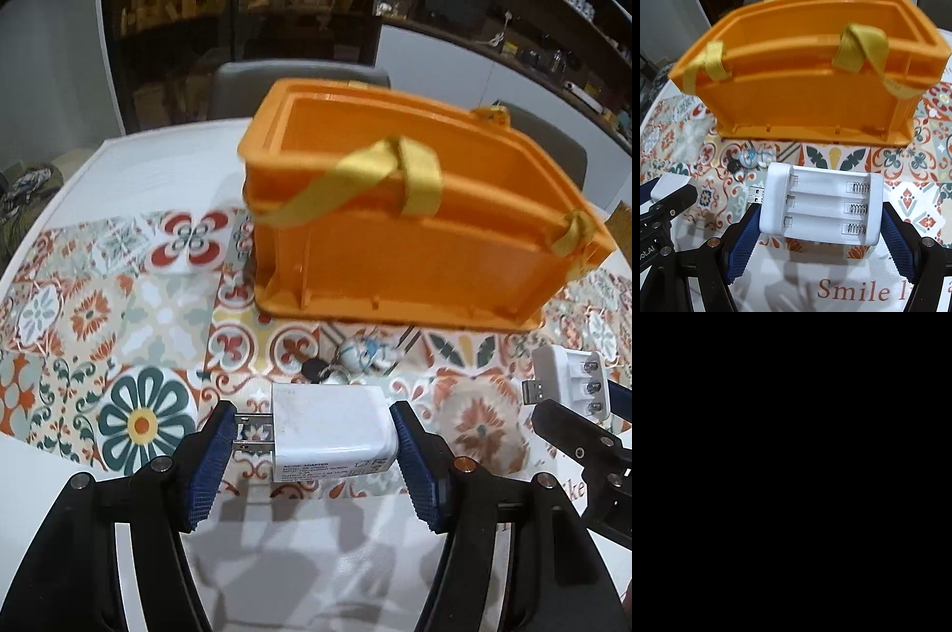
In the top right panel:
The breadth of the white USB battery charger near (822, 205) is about 4.6 centimeters.
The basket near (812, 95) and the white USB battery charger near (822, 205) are 11.3 centimeters apart.
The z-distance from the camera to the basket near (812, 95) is 17.6 centimeters.
